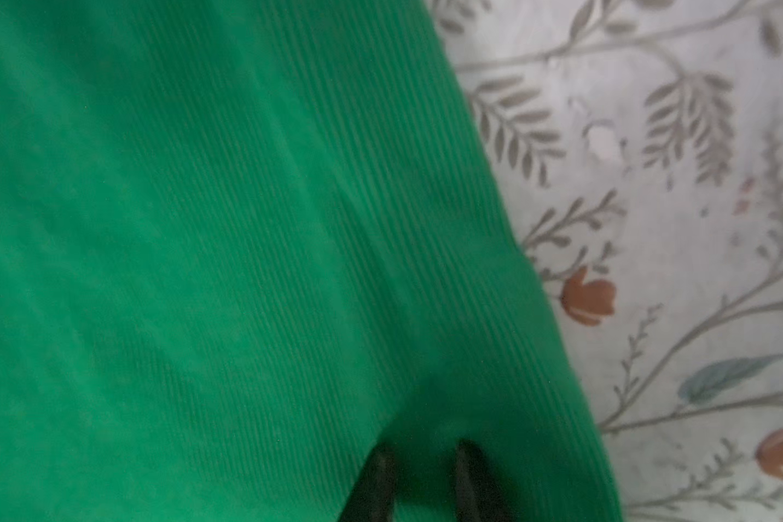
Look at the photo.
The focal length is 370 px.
### Should you shift left or right to be lined up with the green fabric seen at <219, 277>?
1) left 2) right
1

### How far does the hand need to go straight ahead to be even with the green fabric seen at <219, 277>?
0.015 meters

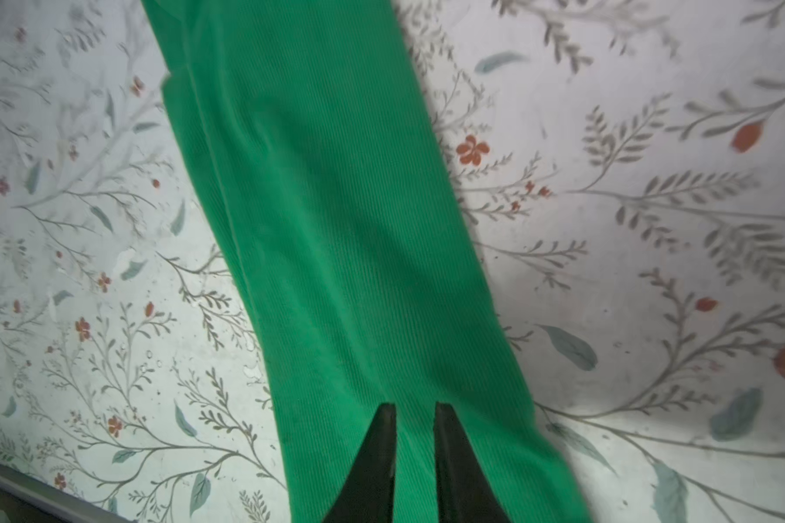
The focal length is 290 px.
### Should you shift left or right to be lined up with the green fabric seen at <292, 95>?
1) right 2) left
2

### How far does the hand need to go straight ahead to be even with the green fabric seen at <292, 95>?
1) 0.082 meters 2) 0.167 meters 3) 0.058 meters 4) 0.117 meters
4

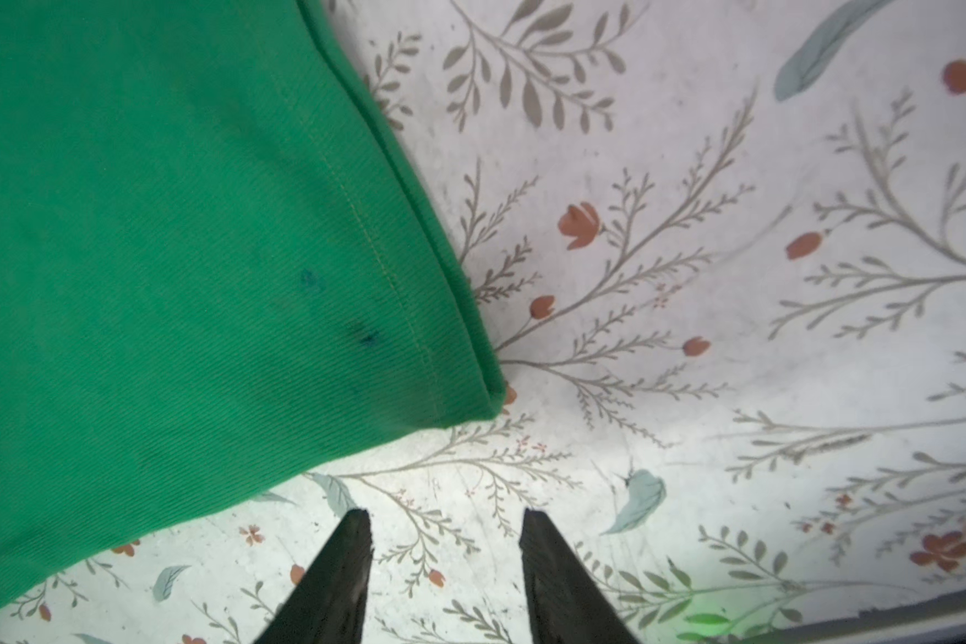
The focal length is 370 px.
### Should you shift left or right to be lined up with the green cloth seen at <198, 308>?
1) right 2) left
2

### How far does the hand need to go straight ahead to be even with the green cloth seen at <198, 308>?
1) 0.027 meters 2) 0.013 meters 3) 0.105 meters 4) 0.053 meters
4

